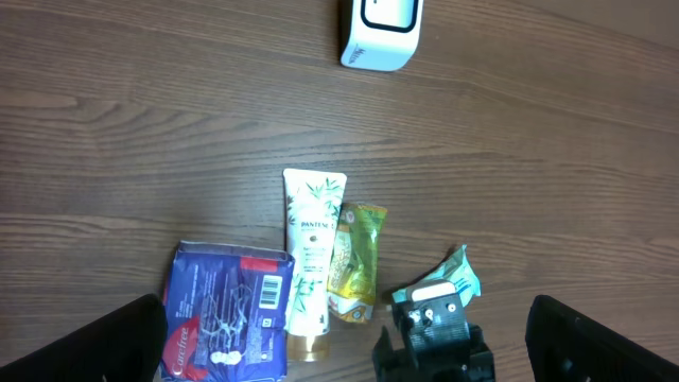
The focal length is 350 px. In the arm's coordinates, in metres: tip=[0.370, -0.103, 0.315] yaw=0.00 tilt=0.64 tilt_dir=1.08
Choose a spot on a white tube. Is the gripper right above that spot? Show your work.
White tube: pixel (314, 187)
Going straight down, the gripper lands at: (249, 248)
Gap right in the picture ≈ 0.074 m
Gap up in the picture ≈ 0.071 m
Picture right, in the arm's axes = (cos(yaw), sin(yaw)) = (cos(0.00), sin(0.00)) = (1.000, 0.000)
Picture up, in the arm's axes = (-sin(yaw), cos(yaw)) = (0.000, 1.000)
Move = gap right × picture right + gap up × picture up = 0.074 × (1.000, 0.000) + 0.071 × (0.000, 1.000) = (0.074, 0.071) m
Goal = tip + move = (0.370, -0.103) + (0.074, 0.071) = (0.444, -0.032) m
Distance to move = √(0.074² + 0.071²) = 0.103 m
Lined up (within 0.02 m)? 0.103 ≥ 0.02, so no
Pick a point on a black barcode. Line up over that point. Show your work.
Black barcode: pixel (272, 282)
Going straight down, the gripper lands at: (249, 248)
Gap right in the picture ≈ 0.022 m
Gap up in the picture ≈ -0.033 m
Picture right, in the arm's axes = (cos(yaw), sin(yaw)) = (cos(0.00), sin(0.00)) = (1.000, 0.000)
Picture up, in the arm's axes = (-sin(yaw), cos(yaw)) = (0.000, 1.000)
Move = gap right × picture right + gap up × picture up = 0.022 × (1.000, 0.000) + (-0.033) × (0.000, 1.000) = (0.022, -0.033) m
Goal = tip + move = (0.370, -0.103) + (0.022, -0.033) = (0.392, -0.136) m
Distance to move = √(0.022² + (-0.033)²) = 0.040 m
Already lined up (within 0.02 m)? 0.040 ≥ 0.02, so no
